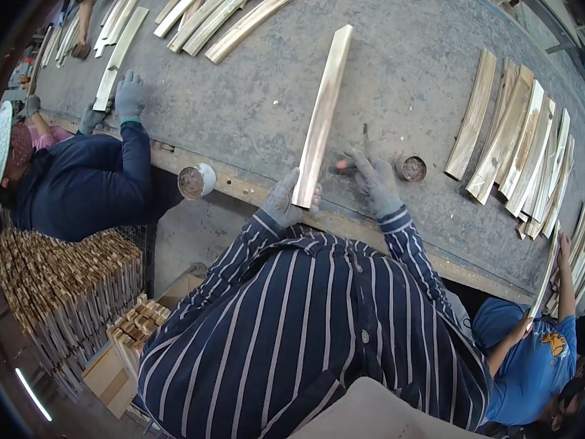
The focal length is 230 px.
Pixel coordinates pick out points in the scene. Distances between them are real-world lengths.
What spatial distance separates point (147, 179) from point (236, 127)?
0.252m

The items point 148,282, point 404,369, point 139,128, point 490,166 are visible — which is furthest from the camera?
point 148,282

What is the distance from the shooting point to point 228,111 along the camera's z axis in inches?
18.31

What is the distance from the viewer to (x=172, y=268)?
1601mm

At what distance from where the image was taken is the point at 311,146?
38.9cm

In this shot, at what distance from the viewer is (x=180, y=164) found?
20.36 inches

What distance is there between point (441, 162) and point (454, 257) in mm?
242

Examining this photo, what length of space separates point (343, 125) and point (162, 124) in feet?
1.516

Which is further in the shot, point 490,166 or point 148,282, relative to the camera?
point 148,282

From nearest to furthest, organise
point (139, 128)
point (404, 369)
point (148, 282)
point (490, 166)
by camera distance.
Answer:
point (404, 369) → point (490, 166) → point (139, 128) → point (148, 282)

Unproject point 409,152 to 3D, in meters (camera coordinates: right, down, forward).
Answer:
(0.255, -0.148, 0.430)

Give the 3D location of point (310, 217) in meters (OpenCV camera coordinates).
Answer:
(0.040, -0.004, 0.501)

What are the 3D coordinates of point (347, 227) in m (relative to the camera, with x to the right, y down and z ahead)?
(0.123, 0.019, 0.493)

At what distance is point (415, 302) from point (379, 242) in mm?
299

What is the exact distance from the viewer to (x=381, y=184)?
0.347 meters

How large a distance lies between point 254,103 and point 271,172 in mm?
165

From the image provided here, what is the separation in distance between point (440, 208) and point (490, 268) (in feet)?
0.887

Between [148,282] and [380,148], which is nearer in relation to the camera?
[380,148]

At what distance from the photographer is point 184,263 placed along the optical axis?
157.5 cm

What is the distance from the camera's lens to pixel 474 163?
398 mm

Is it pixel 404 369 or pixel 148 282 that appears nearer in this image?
pixel 404 369

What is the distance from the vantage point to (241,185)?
50.2 centimetres

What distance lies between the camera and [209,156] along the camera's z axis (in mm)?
494
